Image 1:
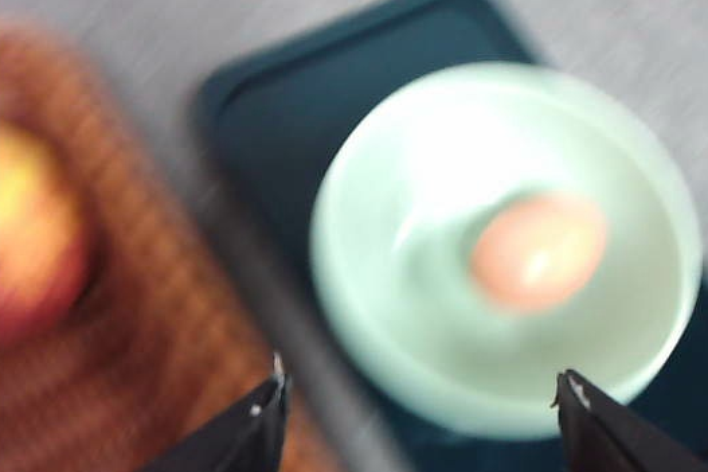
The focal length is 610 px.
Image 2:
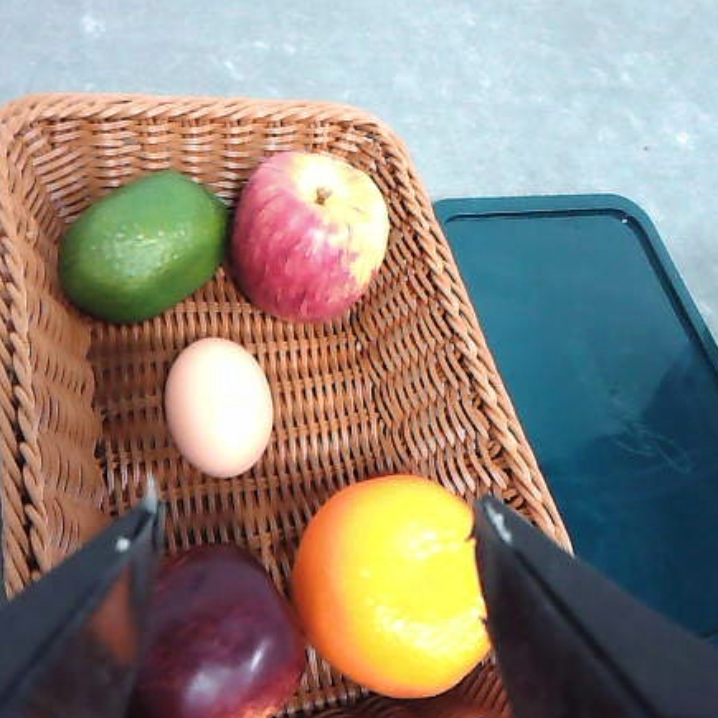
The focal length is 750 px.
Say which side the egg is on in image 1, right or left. right
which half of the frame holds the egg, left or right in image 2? left
